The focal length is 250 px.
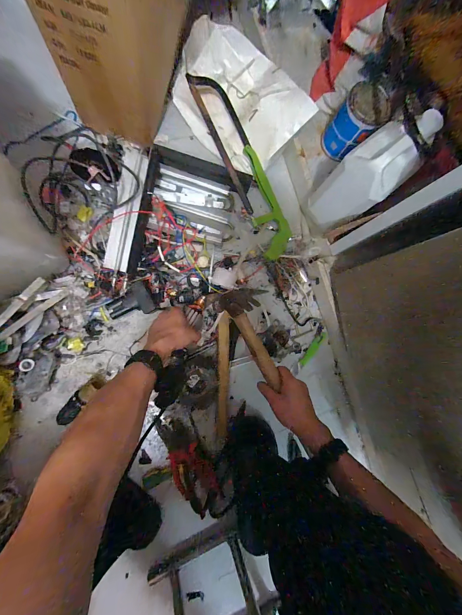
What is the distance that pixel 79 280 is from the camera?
1.938 feet

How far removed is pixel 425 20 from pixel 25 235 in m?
0.863

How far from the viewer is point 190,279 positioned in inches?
25.13

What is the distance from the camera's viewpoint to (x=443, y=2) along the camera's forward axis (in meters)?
0.436

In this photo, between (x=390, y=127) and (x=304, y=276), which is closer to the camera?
(x=390, y=127)

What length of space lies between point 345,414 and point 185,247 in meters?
0.604

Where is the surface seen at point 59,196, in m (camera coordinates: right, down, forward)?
(-0.405, -0.263, 0.599)

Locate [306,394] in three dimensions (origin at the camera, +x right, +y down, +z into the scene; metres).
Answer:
(0.148, 0.169, 0.493)

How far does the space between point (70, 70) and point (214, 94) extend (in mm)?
319

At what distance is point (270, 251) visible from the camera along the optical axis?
66.8cm

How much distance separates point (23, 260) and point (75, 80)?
1.262 ft

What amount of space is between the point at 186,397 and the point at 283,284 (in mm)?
376

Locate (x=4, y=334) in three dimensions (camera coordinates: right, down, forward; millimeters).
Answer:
(-451, 55, 505)

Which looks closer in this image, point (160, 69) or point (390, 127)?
point (390, 127)

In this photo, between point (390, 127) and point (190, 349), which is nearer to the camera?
point (390, 127)

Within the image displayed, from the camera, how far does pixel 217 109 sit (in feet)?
2.150

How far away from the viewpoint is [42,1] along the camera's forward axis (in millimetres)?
426

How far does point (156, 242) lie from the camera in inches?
24.20

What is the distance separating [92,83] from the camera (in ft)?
1.751

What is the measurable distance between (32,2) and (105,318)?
56.7 cm

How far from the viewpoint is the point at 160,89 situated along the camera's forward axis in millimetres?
625
